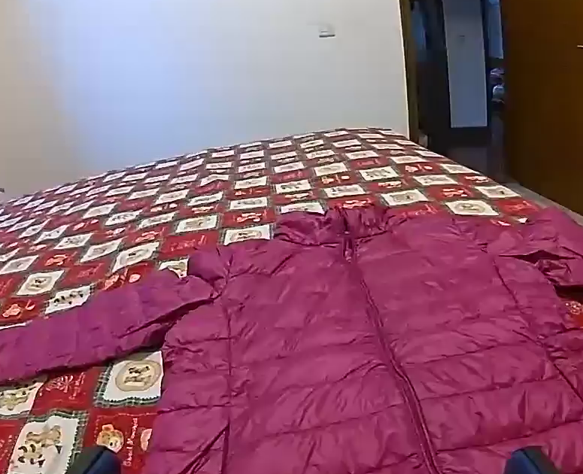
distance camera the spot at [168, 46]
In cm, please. 226.8 cm.
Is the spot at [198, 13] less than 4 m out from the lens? Yes.
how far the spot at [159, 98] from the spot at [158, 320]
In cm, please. 208.7 cm.
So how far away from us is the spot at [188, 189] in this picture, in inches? 45.2 in.
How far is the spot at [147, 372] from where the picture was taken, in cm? 46.5 cm.
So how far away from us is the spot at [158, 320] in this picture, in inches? 20.2 in.
